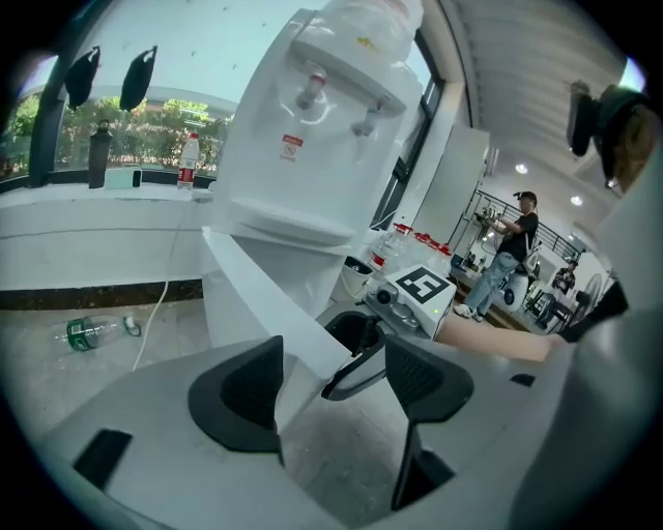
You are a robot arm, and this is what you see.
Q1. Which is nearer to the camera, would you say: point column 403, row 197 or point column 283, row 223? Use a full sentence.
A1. Point column 403, row 197 and point column 283, row 223 differ in depth, and the closer of them is point column 283, row 223.

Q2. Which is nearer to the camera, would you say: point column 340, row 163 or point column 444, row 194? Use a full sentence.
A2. Point column 340, row 163 and point column 444, row 194 differ in depth, and the closer of them is point column 340, row 163.

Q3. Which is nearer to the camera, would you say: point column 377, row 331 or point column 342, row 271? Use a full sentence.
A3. Point column 377, row 331 and point column 342, row 271 differ in depth, and the closer of them is point column 377, row 331.

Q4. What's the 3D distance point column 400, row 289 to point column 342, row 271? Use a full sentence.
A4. In the real scene, point column 400, row 289 and point column 342, row 271 are separated by 60.3 centimeters, point to point.

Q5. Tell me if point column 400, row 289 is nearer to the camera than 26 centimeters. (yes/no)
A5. yes

